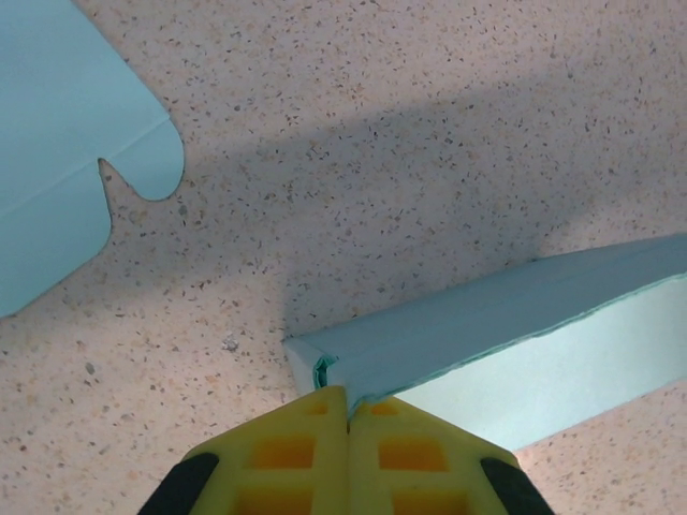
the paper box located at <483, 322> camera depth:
11.9 centimetres.
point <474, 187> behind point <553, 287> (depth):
11.1 centimetres.
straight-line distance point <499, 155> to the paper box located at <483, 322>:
16.4 centimetres.
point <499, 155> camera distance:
25.1 centimetres.
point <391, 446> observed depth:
7.0 centimetres.
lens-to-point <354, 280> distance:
22.2 centimetres.
